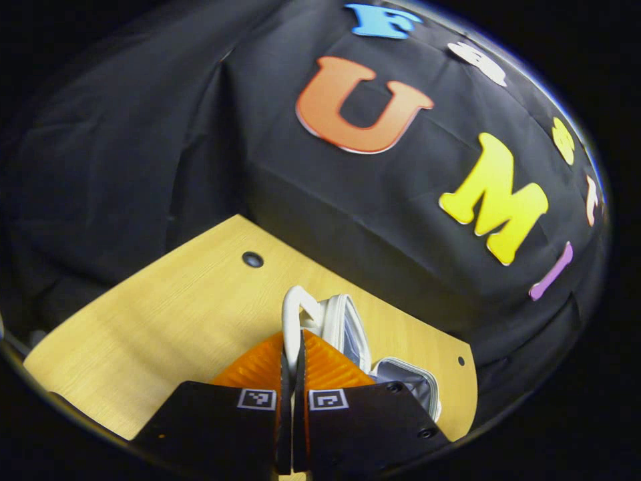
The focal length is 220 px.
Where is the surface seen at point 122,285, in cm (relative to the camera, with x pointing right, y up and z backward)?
(-31.0, -8.2, -21.7)

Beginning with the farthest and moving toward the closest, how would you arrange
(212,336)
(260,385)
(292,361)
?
1. (212,336)
2. (292,361)
3. (260,385)

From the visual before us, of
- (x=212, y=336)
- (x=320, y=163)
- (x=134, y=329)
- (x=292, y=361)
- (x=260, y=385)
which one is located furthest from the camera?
(x=320, y=163)

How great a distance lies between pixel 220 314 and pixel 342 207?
37.7 cm

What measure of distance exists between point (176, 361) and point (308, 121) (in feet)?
1.888

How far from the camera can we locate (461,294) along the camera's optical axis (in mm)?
546

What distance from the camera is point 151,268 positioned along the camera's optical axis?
0.281 meters

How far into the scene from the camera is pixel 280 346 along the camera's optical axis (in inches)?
4.44

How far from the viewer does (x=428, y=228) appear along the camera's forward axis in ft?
1.582

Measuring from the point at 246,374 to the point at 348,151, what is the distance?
1.596 ft

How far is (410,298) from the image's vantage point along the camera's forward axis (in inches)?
23.05

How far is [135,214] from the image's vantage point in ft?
1.402

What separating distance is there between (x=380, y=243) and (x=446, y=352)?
504mm

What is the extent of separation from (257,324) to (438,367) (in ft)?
1.824

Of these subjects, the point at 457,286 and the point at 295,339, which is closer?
the point at 295,339

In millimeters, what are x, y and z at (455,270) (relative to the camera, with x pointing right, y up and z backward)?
(389, -96, -515)

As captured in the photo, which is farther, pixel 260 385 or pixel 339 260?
pixel 339 260

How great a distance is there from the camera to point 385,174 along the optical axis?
452mm

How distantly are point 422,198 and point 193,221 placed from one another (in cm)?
66.1

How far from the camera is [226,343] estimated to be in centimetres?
26.2

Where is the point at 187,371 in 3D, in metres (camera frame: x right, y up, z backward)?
(-0.170, -0.199, -0.186)

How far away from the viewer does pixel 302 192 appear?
50.5 centimetres
